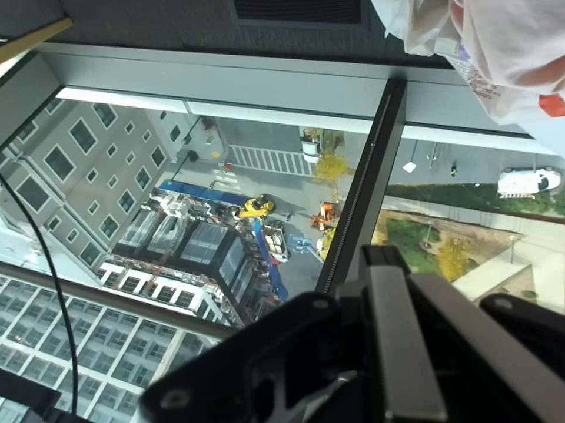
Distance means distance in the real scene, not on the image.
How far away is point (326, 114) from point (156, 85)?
28.19 inches

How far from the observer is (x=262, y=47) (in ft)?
4.860

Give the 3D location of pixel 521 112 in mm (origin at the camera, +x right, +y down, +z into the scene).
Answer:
(265, -110, 467)

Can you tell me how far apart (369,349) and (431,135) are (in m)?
1.528

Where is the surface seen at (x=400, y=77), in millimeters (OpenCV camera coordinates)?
(382, -434, 1383)

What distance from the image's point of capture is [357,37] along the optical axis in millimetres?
1340

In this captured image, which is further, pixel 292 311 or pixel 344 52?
pixel 344 52

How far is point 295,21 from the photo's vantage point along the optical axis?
1356mm

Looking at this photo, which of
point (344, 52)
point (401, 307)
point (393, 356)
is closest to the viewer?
point (393, 356)

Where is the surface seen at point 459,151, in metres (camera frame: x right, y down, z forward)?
(0.633, -0.214, 1.519)

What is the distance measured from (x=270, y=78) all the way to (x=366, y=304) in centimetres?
152.7

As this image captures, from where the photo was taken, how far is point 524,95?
1.477 feet

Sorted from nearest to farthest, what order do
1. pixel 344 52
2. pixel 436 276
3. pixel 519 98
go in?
1. pixel 436 276
2. pixel 519 98
3. pixel 344 52

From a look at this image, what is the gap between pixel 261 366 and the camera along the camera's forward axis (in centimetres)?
9.4

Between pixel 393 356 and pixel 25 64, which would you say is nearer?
pixel 393 356

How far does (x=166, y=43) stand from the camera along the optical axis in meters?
1.615

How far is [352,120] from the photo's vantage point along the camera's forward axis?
158.1 centimetres

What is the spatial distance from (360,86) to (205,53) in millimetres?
573

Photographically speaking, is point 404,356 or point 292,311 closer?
point 404,356

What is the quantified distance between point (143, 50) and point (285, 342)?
178.0 cm

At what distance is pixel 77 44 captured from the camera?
5.805 feet

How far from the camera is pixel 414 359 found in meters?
0.088

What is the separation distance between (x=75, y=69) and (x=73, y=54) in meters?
0.081
